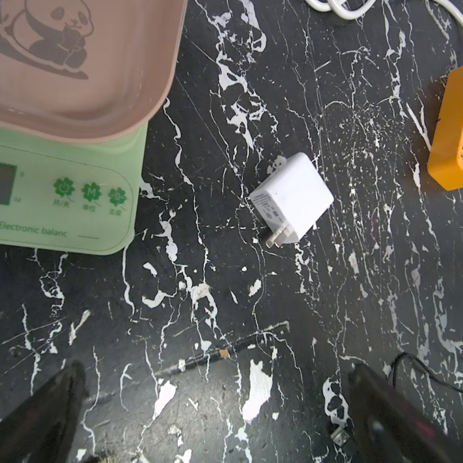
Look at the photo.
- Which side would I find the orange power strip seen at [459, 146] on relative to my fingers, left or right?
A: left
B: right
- B
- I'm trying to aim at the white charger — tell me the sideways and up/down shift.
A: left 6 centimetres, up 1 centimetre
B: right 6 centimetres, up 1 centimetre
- B
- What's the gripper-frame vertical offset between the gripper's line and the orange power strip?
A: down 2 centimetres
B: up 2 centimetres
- B
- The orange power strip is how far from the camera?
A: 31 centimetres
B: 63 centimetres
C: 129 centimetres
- A
